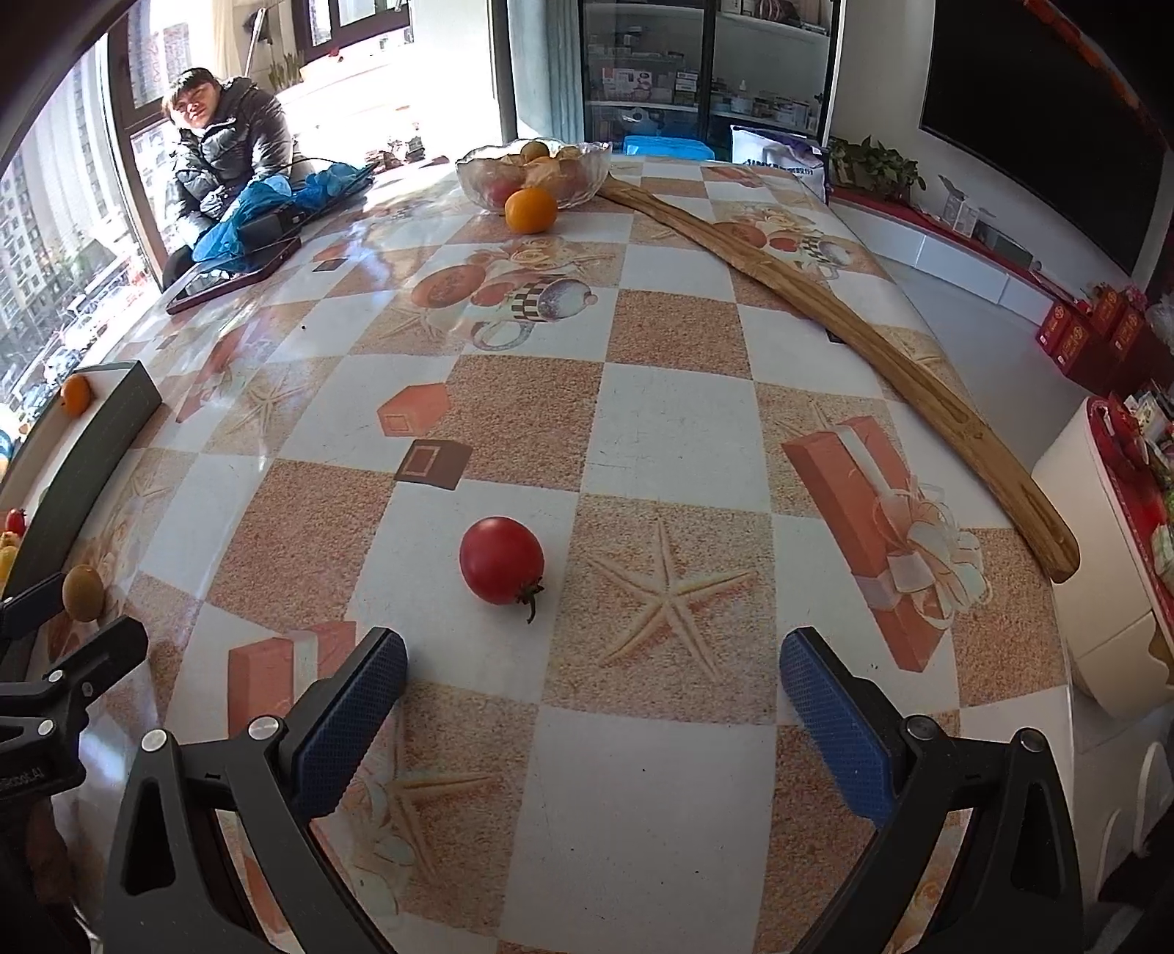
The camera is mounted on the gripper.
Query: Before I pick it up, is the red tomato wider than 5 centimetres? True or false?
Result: False
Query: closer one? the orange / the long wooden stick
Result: Pretty sure it's the long wooden stick.
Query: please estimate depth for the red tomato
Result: I'd say 11.0 centimetres.
